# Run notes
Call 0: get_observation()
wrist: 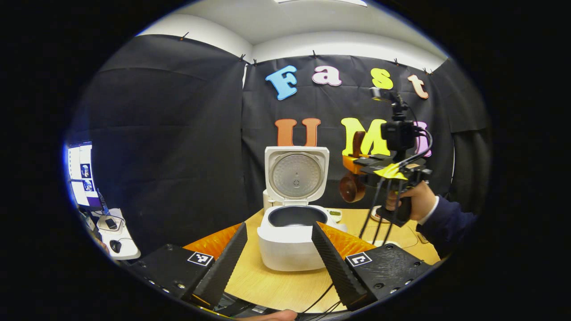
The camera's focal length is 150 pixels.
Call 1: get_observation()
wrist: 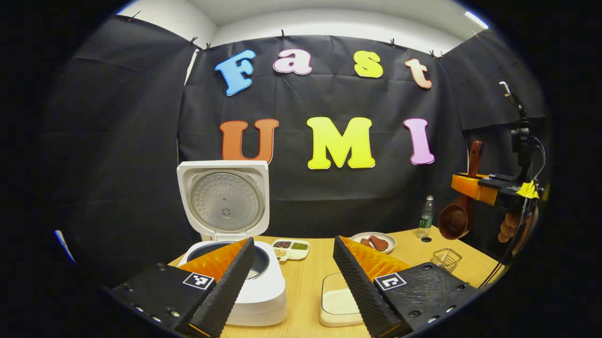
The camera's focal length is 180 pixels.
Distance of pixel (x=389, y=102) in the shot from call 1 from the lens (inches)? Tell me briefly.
Roughly 31.2 inches.
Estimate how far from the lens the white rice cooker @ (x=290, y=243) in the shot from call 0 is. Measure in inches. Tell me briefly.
Approximately 10.4 inches.
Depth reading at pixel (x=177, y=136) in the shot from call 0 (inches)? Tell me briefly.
Roughly 23.9 inches from the viewpoint.
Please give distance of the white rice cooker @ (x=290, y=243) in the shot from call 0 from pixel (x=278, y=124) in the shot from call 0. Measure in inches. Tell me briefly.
Around 34.2 inches.
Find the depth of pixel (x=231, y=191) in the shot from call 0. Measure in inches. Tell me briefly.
Depth: 35.9 inches.
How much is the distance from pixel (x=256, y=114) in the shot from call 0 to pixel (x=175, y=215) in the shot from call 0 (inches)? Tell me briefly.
My estimate is 37.2 inches.
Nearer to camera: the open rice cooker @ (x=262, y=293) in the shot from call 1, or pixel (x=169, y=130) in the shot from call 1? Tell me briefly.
Should be the open rice cooker @ (x=262, y=293) in the shot from call 1.
